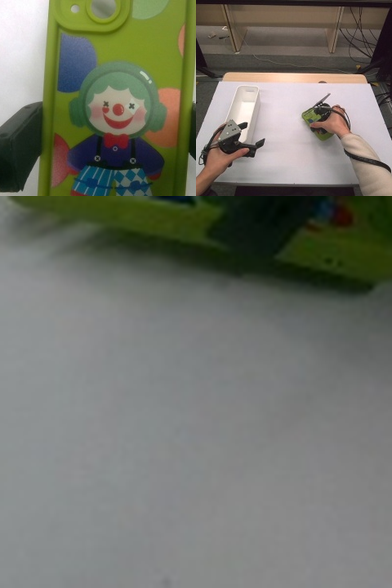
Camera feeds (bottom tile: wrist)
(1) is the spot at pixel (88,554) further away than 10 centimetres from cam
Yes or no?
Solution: Yes
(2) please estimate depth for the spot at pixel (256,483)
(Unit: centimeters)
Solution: 26.7
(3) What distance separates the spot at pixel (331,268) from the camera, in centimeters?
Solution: 33.4
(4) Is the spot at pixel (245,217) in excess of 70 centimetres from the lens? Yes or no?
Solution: No
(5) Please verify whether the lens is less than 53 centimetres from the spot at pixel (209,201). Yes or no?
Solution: Yes
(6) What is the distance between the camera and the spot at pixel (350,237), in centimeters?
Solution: 33.5
